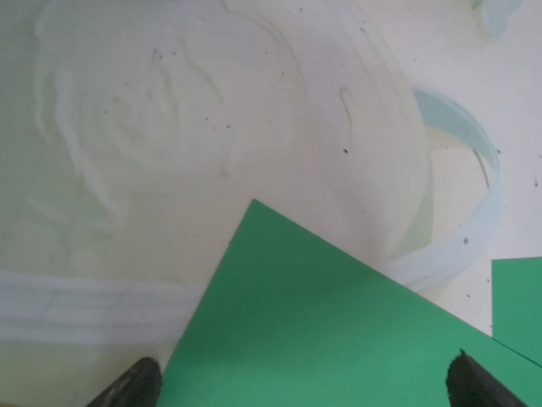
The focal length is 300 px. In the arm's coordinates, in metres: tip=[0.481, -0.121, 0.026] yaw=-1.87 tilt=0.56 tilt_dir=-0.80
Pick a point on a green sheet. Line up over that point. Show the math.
Green sheet: pixel (304, 387)
Where the gripper would land: (296, 353)
Offset right in the image ≈ 0.004 m
Offset up in the image ≈ -0.012 m
Image right, in the arm's axes = (cos(yaw), sin(yaw)) = (cos(-1.87), sin(-1.87)) = (-0.295, -0.956)
Image up, in the arm's axes = (-sin(yaw), cos(yaw)) = (0.956, -0.295)
Move = offset right × image right + offset up × image up = 0.004 × (-0.295, -0.956) + (-0.012) × (0.956, -0.295) = (-0.013, 0.000) m
Target = tip + move = (0.481, -0.121) + (-0.013, 0.000) = (0.468, -0.121) m
Length of the move = √((-0.013)² + 0.000²) = 0.013 m
Lined up before the move (within 0.02 m)? 0.013 < 0.02, so yes
